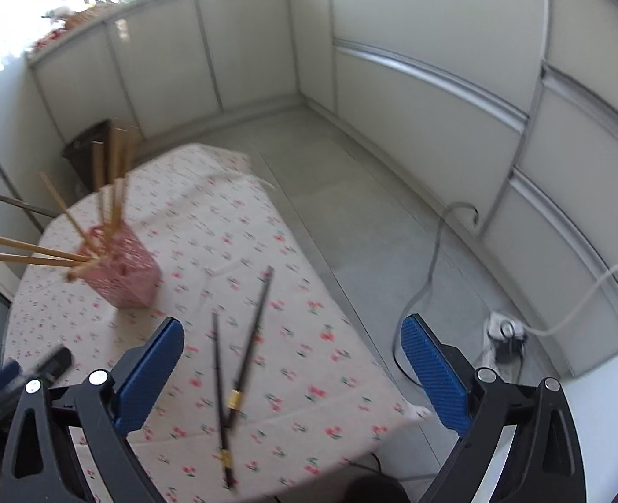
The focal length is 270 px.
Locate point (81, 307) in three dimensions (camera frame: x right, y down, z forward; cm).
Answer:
(-35.5, 9.3, 30.9)

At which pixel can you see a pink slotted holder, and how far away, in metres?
(125, 273), 0.268 metres

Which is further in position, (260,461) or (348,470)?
(348,470)

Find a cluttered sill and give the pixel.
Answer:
(82, 18)

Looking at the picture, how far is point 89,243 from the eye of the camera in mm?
267

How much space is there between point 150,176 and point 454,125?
2.240ft

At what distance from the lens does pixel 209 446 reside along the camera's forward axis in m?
0.206

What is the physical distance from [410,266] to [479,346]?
263 mm

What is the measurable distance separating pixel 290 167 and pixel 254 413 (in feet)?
2.756

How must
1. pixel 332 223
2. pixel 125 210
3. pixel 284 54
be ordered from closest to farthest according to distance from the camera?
pixel 125 210
pixel 332 223
pixel 284 54

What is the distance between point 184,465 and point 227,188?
0.424 metres

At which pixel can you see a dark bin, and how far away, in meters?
(86,147), 0.700 meters

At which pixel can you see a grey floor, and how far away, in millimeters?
(364, 218), 754 millimeters

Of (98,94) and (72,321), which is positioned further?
(98,94)

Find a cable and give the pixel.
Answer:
(429, 279)

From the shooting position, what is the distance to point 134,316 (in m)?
0.303

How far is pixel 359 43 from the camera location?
640 mm

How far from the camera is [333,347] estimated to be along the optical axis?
273 mm

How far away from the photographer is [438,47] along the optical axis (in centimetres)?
41.3

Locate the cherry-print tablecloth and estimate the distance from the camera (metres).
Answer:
[298,306], 0.306 metres

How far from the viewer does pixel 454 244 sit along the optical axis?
67.5 cm

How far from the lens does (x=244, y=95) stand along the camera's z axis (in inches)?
44.53

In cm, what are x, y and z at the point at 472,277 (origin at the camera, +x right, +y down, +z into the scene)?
(42.3, 6.9, 60.5)
